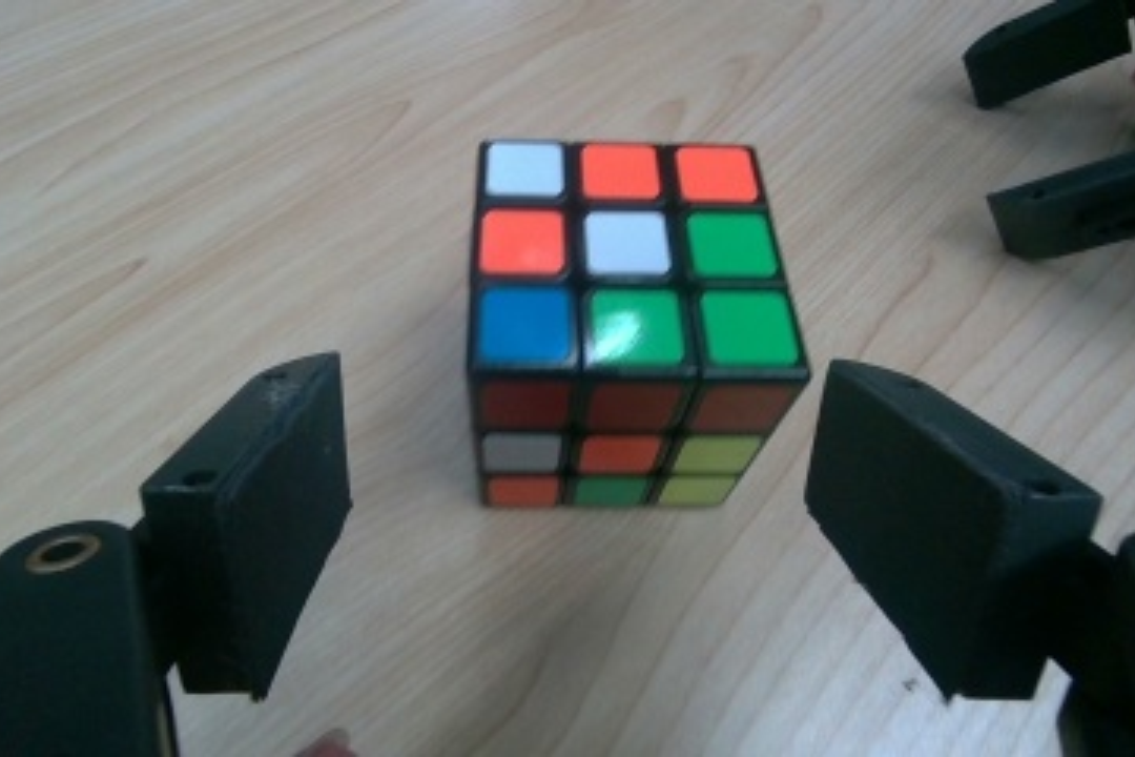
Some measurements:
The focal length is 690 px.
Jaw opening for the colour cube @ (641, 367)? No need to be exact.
around 5 cm
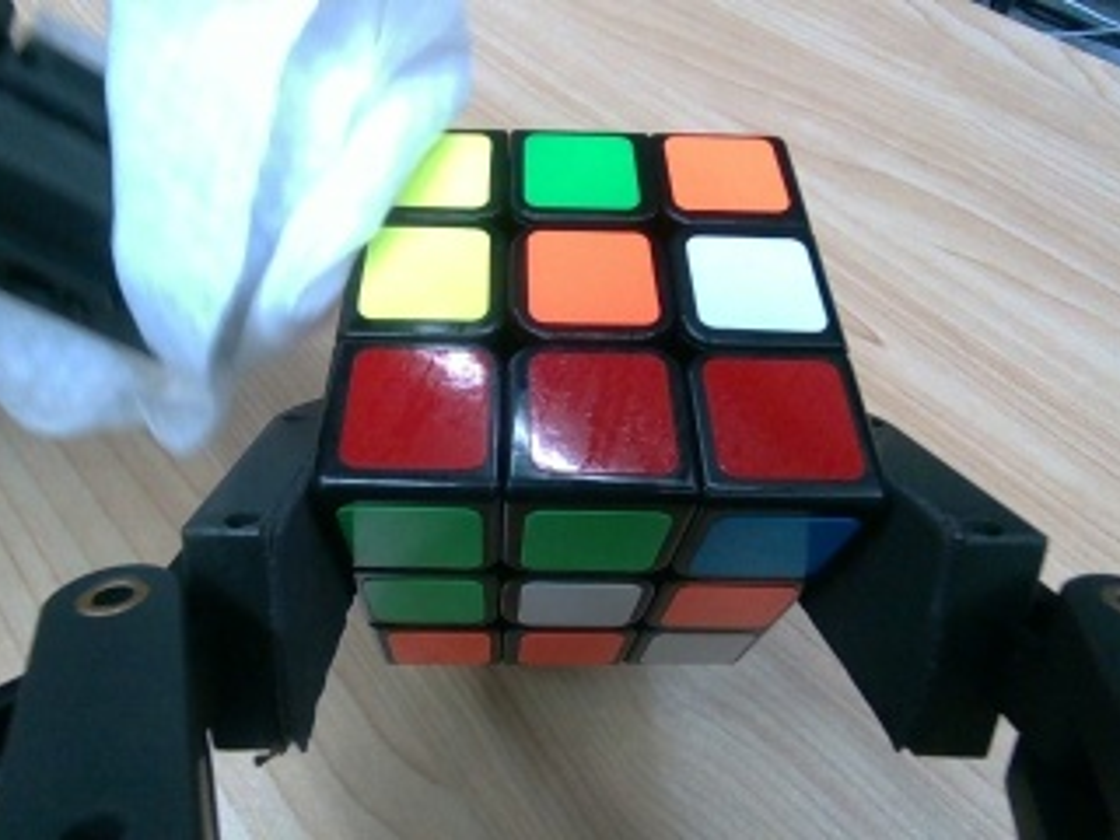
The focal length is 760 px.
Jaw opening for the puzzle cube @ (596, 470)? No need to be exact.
around 5 cm
